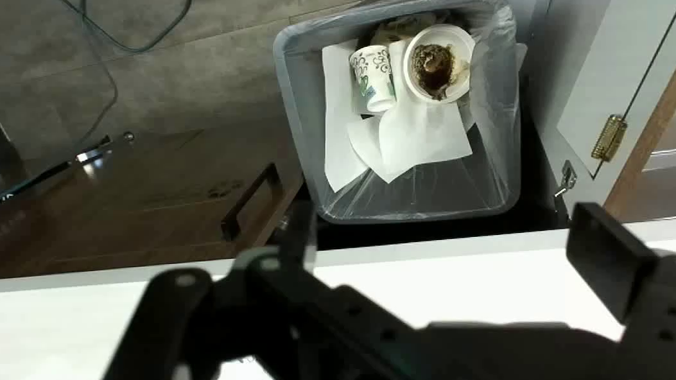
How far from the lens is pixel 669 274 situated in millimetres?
109

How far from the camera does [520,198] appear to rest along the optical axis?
881 mm

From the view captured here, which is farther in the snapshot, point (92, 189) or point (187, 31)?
point (187, 31)

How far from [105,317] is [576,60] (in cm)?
82.1

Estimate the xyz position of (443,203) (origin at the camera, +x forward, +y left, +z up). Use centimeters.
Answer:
(91.7, -20.6, -2.7)

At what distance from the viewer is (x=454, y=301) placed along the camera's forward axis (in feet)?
1.86

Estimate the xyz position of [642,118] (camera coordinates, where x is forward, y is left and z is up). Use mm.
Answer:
(481, -319, 75)

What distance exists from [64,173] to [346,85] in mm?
969

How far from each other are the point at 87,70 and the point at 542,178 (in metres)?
1.52

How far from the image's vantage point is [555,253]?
1.666 feet

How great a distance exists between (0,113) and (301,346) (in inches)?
84.52

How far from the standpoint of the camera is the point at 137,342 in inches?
3.55

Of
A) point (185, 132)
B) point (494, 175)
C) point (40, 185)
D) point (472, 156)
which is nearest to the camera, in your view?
point (494, 175)

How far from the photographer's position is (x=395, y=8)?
808 millimetres

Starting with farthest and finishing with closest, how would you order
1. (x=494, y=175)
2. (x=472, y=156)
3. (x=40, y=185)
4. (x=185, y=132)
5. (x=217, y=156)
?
(x=185, y=132)
(x=40, y=185)
(x=217, y=156)
(x=472, y=156)
(x=494, y=175)

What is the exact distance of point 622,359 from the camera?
0.07 meters

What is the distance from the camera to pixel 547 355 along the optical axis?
87 mm

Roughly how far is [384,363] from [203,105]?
5.250ft

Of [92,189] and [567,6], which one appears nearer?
[567,6]

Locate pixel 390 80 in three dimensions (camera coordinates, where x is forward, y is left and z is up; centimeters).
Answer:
(97.2, -11.0, 22.9)

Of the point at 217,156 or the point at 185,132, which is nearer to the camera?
the point at 217,156

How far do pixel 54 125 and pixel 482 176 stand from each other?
158.8 centimetres

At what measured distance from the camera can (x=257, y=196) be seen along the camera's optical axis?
895mm
